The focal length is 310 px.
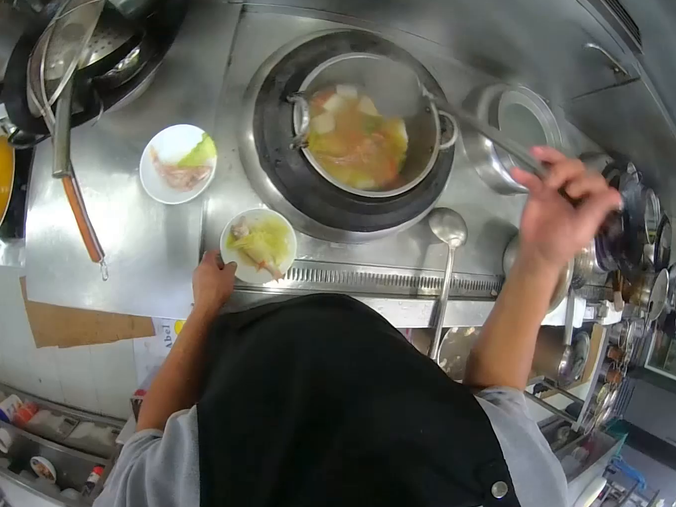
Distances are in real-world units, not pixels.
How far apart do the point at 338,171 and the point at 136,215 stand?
49.6cm

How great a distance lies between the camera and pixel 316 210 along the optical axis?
663 mm

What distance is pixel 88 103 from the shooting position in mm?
356

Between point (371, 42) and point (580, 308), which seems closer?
point (371, 42)

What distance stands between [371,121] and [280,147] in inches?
11.26

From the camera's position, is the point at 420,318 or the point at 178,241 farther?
the point at 420,318

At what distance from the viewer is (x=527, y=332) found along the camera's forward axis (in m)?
0.331

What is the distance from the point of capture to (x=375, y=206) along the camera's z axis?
2.132ft

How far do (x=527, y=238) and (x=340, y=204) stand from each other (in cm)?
41.2

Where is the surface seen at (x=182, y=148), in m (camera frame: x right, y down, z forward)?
(-0.321, -0.226, 0.561)

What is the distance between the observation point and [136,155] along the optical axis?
0.629 meters

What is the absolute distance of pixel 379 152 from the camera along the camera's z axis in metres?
0.746

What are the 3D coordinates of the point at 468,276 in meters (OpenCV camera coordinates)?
(0.418, 0.068, 0.919)

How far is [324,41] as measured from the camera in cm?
57.8

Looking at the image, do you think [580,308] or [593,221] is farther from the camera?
[580,308]

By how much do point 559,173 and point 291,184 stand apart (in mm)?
503

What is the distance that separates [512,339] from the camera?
1.131 feet

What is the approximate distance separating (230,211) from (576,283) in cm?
135.4

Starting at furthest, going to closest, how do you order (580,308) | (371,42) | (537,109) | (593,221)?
(580,308) > (537,109) > (371,42) > (593,221)

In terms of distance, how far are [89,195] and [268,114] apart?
0.558 m

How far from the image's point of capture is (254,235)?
27.45 inches

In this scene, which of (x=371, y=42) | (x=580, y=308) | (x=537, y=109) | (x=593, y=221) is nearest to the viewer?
(x=593, y=221)

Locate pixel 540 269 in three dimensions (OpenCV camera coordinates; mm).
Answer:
(227, 14, 289)
